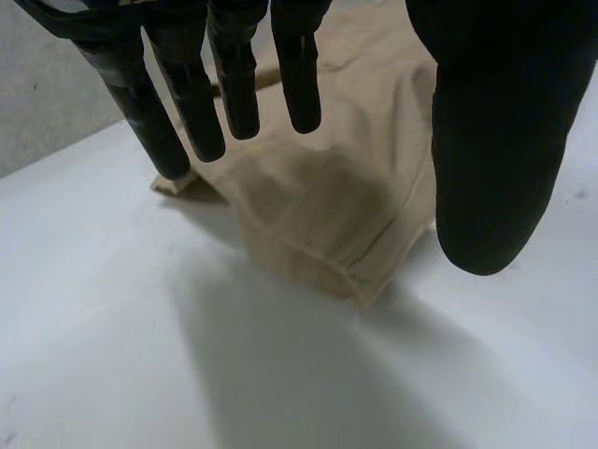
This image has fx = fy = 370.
The camera sees the spot at pixel (568, 296) at a depth of 0.306m.
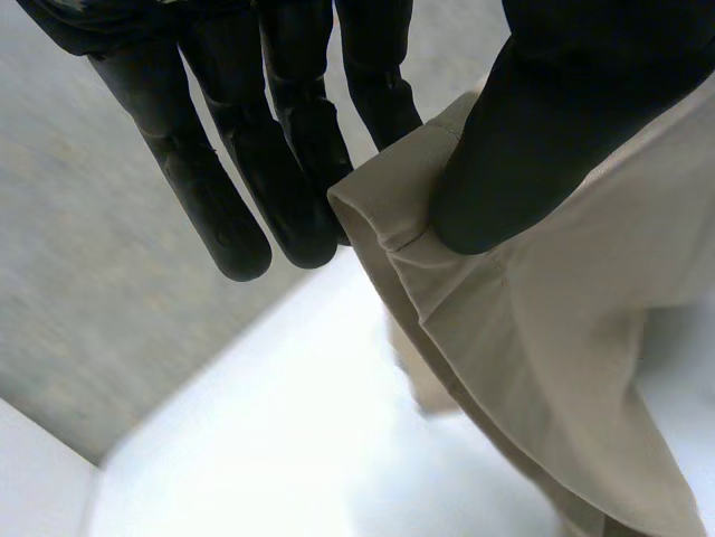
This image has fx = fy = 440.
The camera sees the spot at pixel (370, 445) at a depth of 0.434m.
